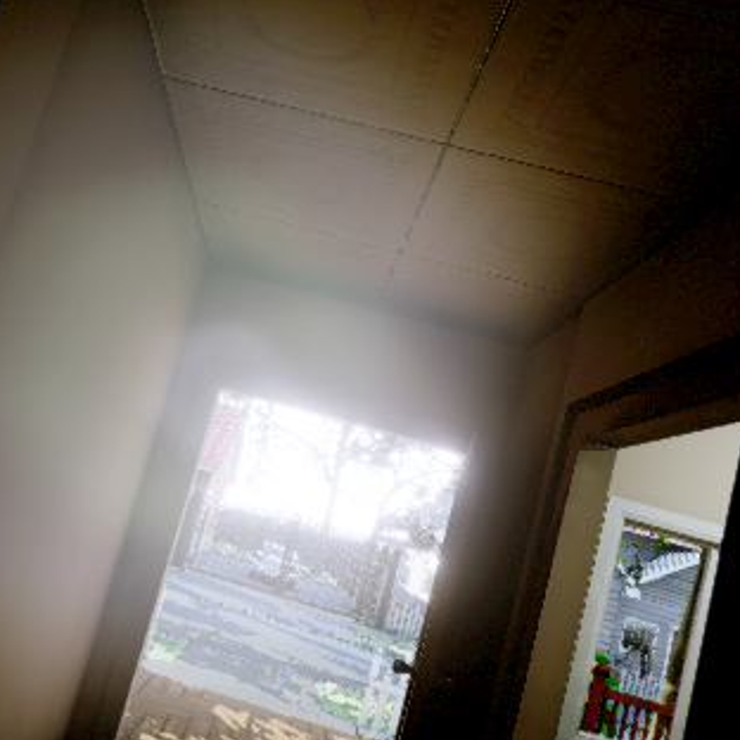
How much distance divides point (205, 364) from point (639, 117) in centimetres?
269

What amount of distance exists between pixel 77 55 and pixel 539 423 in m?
2.80

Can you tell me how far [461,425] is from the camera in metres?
4.42

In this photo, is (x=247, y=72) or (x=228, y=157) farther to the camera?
(x=228, y=157)

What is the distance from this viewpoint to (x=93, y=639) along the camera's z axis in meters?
3.84

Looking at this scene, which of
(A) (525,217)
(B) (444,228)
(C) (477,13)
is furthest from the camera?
(B) (444,228)

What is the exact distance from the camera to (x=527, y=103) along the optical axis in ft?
7.72

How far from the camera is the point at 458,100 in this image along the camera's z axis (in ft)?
7.89

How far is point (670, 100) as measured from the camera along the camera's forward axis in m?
2.23

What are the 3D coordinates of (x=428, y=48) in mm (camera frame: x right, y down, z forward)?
(145, -879, 2198)

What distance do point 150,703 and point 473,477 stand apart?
3134 mm

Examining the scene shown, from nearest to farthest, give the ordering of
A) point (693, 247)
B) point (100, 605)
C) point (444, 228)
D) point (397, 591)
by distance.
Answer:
1. point (693, 247)
2. point (444, 228)
3. point (100, 605)
4. point (397, 591)

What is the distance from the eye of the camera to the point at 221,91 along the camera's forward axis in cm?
261

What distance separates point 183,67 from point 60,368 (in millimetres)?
1083

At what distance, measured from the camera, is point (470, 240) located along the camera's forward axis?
3346 millimetres

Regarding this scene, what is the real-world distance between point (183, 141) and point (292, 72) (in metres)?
0.78

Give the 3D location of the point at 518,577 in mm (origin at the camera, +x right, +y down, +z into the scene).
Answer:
(652, 946, 3548)

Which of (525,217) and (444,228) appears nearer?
(525,217)

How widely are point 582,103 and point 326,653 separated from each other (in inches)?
634

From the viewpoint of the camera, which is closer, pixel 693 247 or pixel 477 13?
pixel 477 13

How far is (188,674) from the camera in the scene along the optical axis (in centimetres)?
1004

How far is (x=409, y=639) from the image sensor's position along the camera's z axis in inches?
958

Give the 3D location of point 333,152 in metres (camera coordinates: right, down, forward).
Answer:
(-0.15, -0.80, 2.87)
